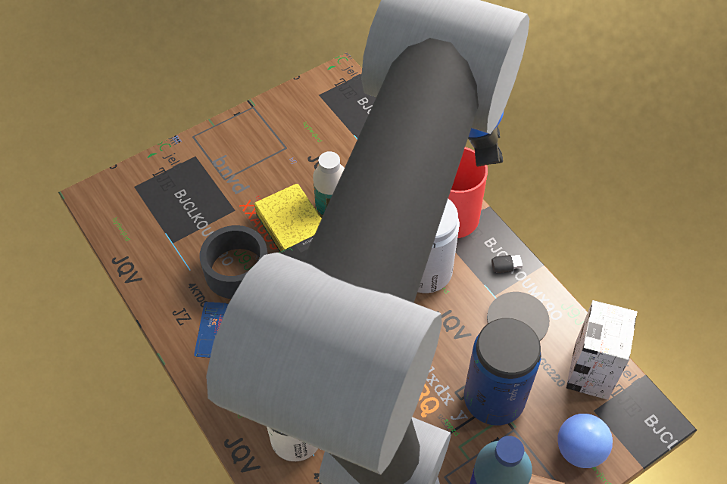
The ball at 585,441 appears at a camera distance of 43.4 inches.
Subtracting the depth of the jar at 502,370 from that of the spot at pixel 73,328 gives 49.1 inches.
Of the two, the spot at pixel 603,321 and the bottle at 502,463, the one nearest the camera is the bottle at 502,463.
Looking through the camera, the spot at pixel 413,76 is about 27.6 inches away.
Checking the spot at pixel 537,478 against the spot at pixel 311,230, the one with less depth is the spot at pixel 537,478.
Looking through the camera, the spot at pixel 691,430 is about 46.3 inches away.
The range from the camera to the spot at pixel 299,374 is 20.5 inches.
